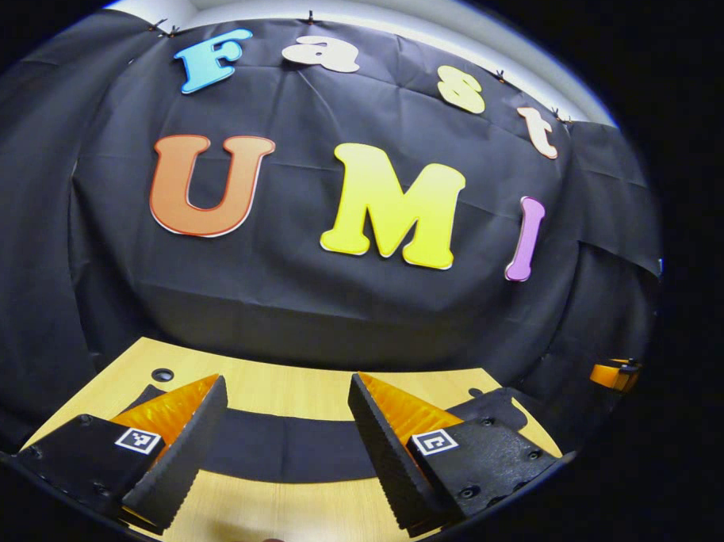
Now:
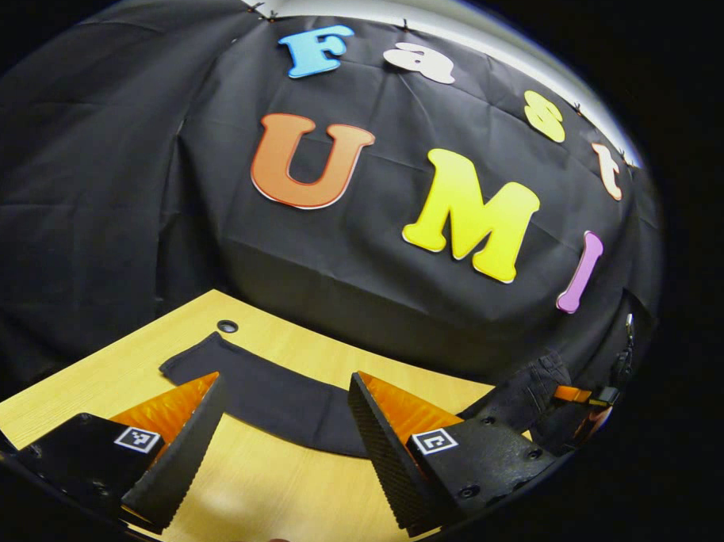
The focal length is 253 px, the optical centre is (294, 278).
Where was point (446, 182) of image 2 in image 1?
[359, 178]
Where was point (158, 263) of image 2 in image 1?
[83, 317]
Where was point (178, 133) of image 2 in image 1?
[72, 175]
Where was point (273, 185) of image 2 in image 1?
[175, 216]
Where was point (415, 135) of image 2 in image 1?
[319, 133]
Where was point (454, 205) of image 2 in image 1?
[371, 201]
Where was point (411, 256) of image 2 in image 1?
[336, 264]
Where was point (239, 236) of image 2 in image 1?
[151, 276]
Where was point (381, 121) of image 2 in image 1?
[281, 125]
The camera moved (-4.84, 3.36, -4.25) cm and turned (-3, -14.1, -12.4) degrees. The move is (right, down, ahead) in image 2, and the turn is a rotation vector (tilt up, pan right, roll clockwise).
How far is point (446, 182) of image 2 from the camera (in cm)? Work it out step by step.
Same point in image 1: (359, 178)
Lens distortion: too large to triangulate
Estimated depth ≈ 49.1 cm
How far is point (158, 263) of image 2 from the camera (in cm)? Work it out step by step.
Same point in image 1: (83, 317)
Lens distortion: too large to triangulate
Estimated depth ≈ 77.5 cm
